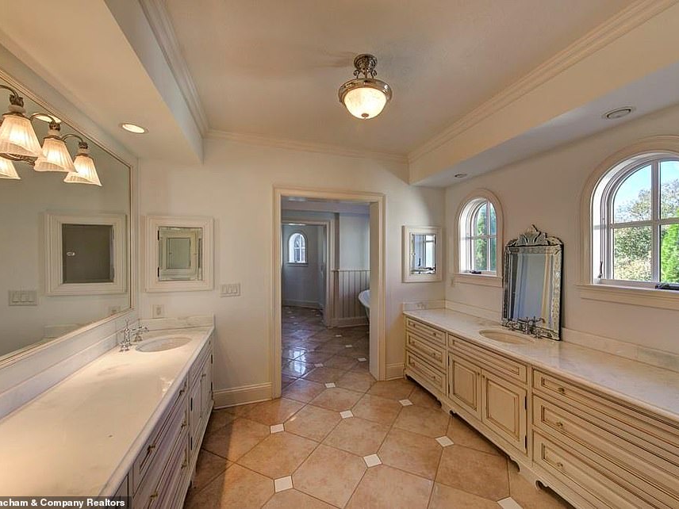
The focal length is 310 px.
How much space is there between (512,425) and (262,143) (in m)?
3.12

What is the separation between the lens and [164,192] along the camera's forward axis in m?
2.75

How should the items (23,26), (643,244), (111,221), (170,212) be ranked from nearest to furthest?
(23,26) < (643,244) < (111,221) < (170,212)

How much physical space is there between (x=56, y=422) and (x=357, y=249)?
16.7 ft

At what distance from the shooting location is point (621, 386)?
1.52 metres

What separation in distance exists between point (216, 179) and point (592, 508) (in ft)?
11.4

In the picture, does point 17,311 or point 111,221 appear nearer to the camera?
point 17,311

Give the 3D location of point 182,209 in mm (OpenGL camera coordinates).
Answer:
(-1388, 397, -2799)

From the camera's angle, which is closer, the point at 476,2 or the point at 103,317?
the point at 476,2

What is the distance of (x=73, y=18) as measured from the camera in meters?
1.16

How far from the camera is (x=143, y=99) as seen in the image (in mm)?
1712

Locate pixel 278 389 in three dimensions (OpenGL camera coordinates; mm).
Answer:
(-598, -1339, -3074)

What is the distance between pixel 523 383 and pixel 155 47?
2.88 metres

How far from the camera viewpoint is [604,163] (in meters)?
1.99

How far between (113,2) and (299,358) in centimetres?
382

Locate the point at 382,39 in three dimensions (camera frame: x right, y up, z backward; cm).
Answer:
(24, 118, -167)

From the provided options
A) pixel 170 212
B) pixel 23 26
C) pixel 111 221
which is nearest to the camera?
pixel 23 26

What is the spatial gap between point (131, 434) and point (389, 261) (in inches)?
105

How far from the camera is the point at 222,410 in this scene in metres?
2.87

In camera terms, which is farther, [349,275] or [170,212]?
[349,275]

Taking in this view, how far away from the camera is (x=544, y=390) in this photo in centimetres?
185

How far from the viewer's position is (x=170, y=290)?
2755 millimetres

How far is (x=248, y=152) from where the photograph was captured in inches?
118
